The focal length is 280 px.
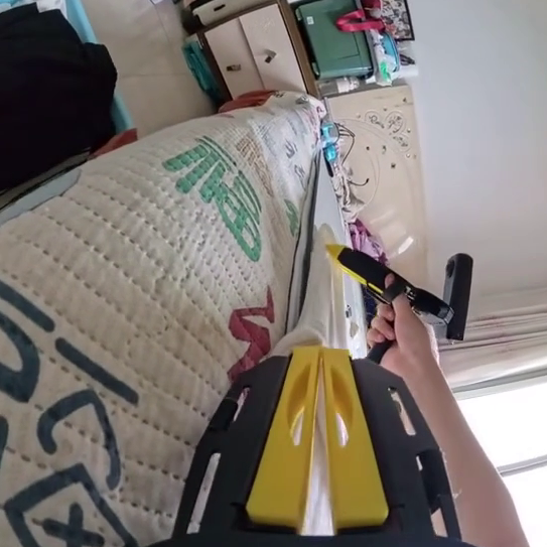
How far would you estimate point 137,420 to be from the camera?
8.2 centimetres

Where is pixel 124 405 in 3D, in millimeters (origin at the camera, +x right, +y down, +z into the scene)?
(-51, 40, 81)

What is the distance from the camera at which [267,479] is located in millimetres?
59

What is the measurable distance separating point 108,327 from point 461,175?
7.975 feet

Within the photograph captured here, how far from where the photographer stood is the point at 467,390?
192.0 cm

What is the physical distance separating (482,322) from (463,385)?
60.2 cm

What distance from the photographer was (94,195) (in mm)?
112

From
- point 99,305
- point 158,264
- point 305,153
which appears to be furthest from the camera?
point 305,153

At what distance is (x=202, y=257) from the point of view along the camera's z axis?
0.495 ft

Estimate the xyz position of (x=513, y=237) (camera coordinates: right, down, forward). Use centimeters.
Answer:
(209.5, -45.7, 196.8)

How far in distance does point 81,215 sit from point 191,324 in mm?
66

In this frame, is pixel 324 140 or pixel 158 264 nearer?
pixel 158 264

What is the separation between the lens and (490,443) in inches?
59.06

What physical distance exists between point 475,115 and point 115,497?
8.002 ft

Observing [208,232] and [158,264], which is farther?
[208,232]

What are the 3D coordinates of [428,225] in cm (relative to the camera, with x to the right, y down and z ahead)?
(126.6, -45.8, 214.9)

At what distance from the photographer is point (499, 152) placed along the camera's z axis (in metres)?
1.646

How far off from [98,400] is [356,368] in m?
0.090

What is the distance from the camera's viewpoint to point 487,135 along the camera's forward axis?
1617 mm

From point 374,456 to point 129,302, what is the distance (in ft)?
0.319

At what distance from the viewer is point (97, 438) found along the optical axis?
66 millimetres

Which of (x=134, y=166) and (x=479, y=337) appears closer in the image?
(x=134, y=166)

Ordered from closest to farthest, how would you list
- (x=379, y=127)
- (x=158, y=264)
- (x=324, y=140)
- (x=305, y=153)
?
(x=158, y=264)
(x=305, y=153)
(x=324, y=140)
(x=379, y=127)
